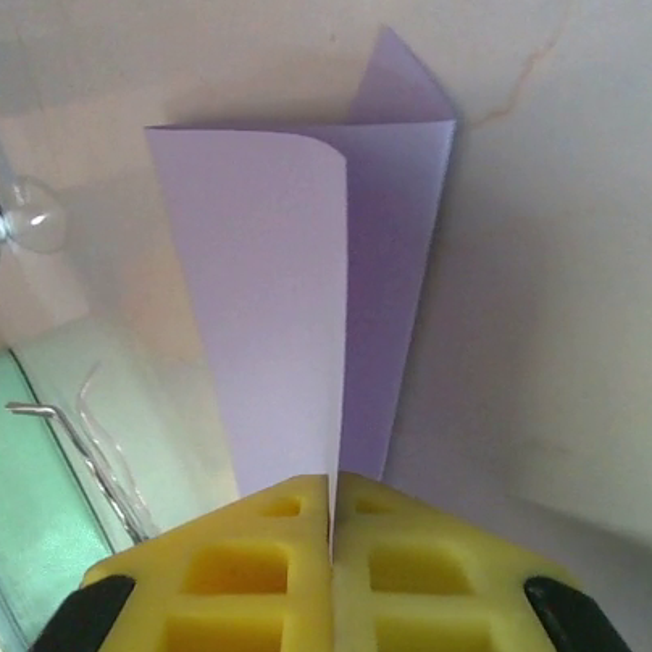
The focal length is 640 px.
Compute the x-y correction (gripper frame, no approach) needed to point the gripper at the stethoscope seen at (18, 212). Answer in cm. Left by 14.6 cm; down by 3.3 cm.
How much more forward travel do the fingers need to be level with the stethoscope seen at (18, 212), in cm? ~21.1 cm.
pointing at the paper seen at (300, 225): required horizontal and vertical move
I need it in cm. Left by 0.5 cm; up by 3.3 cm.
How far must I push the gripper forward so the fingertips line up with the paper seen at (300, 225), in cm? ~3.1 cm.
